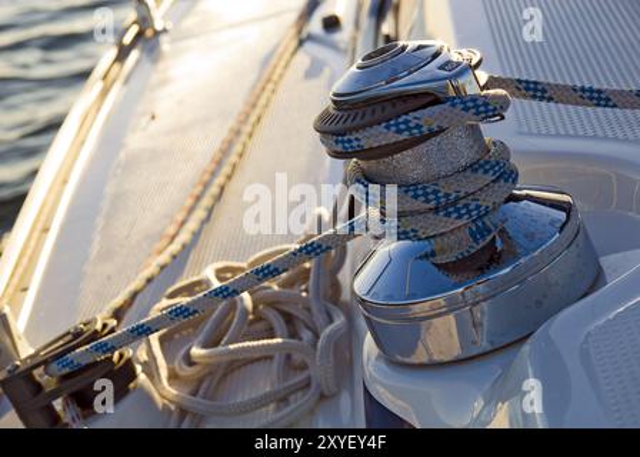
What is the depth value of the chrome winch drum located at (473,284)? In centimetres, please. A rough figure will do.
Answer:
It's 83 centimetres away.
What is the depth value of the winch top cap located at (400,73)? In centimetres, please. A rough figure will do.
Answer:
It's 81 centimetres away.
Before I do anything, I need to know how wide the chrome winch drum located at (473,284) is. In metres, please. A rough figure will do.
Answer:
Roughly 0.14 metres.
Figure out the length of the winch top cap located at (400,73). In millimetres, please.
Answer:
It's about 81 millimetres long.
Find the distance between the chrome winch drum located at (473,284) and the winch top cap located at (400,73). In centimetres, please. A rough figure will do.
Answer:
That's roughly 14 centimetres.
